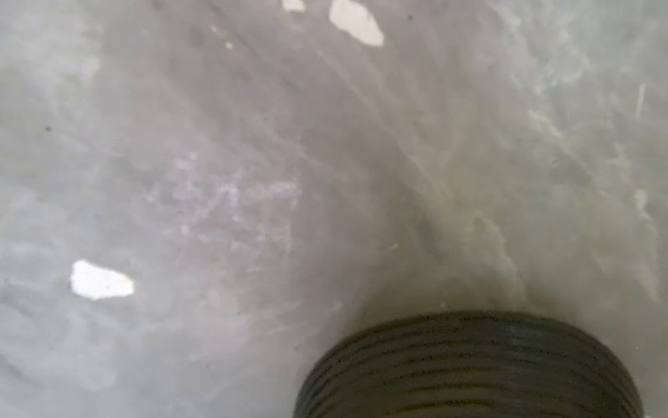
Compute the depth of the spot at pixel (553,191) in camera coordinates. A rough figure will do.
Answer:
About 3 inches
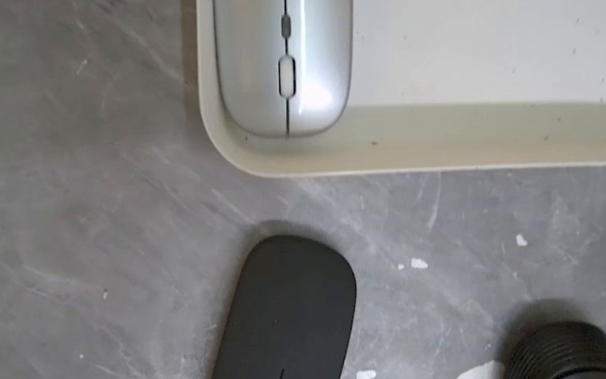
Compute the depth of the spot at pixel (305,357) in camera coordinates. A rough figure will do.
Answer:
About 8 inches
